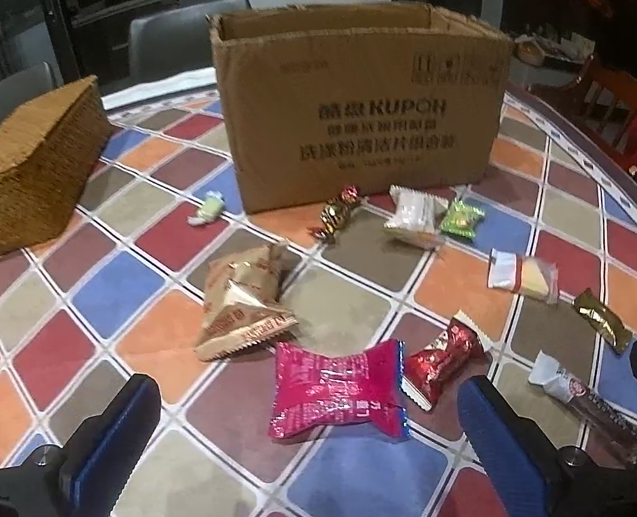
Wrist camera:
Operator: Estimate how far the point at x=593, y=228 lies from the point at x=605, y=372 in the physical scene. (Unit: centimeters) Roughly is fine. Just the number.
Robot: 17
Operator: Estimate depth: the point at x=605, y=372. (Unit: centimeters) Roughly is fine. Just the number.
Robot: 20
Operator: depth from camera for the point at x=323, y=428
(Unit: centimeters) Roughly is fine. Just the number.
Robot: 19
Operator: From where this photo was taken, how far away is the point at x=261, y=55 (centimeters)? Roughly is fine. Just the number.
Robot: 22
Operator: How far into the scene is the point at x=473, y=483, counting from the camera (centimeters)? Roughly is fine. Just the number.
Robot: 16
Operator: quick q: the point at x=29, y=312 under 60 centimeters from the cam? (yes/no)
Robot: Yes.
